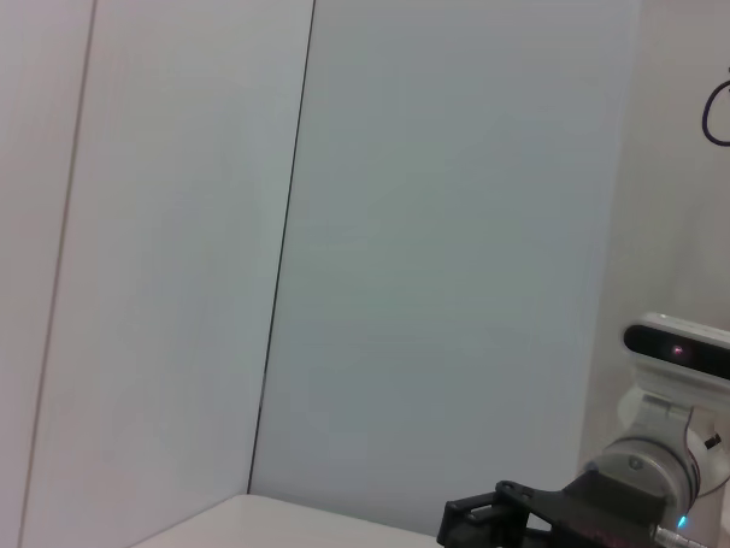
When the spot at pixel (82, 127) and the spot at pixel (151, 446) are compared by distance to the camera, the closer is the spot at pixel (82, 127).
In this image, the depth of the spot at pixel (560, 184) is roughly 32.8 in.
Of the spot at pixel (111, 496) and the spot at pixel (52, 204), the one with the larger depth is the spot at pixel (111, 496).
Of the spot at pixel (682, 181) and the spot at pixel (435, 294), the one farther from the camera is the spot at pixel (682, 181).
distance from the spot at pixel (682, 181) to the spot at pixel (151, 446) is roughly 46.1 in
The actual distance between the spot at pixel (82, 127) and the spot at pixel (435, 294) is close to 17.8 in.
